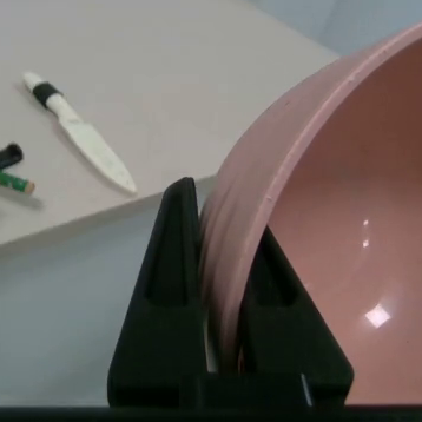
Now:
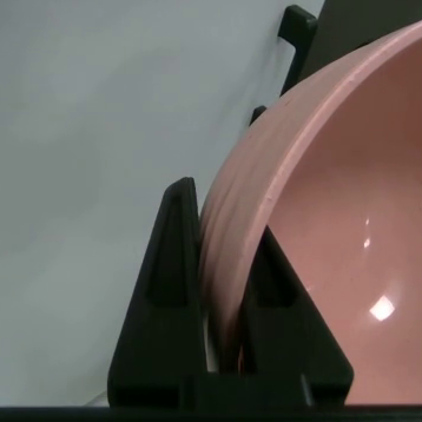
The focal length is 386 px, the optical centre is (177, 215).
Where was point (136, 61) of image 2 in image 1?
[96, 272]
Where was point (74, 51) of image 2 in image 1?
[63, 278]
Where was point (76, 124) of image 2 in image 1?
[60, 303]
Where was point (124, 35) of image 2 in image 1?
[90, 266]
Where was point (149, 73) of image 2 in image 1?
[103, 274]
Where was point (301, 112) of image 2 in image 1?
on the gripper
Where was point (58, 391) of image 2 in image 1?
out of view
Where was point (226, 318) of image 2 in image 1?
on the gripper
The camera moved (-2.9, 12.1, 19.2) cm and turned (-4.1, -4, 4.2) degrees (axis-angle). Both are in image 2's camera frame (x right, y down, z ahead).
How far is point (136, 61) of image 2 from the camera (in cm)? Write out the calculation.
Same point in image 1: (96, 272)
Lens distortion: small
Corrected for the turn = (96, 272) rotated by (4.1, 4, -4.2) degrees = (128, 248)
Disparity in y = 248 - 61 = 187 px
Pixels from centre = 248 - 215 = 33 px
Depth = (focal length · move down - pixels from centre · move ahead) / disparity = (386 · 12.1 - 33 · 19.2) / 187 = (4670.6 - 633.6) / 187 = 4037 / 187 = 21.6 cm
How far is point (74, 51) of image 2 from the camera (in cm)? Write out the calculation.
Same point in image 1: (63, 278)
Lens distortion: small
Corrected for the turn = (63, 278) rotated by (4.1, 4, -4.2) degrees = (96, 256)
Disparity in y = 256 - 51 = 205 px
Pixels from centre = 256 - 215 = 41 px
Depth = (focal length · move down - pixels from centre · move ahead) / disparity = (386 · 12.1 - 41 · 19.2) / 205 = (4670.6 - 787.2) / 205 = 3883.4 / 205 = 18.9 cm
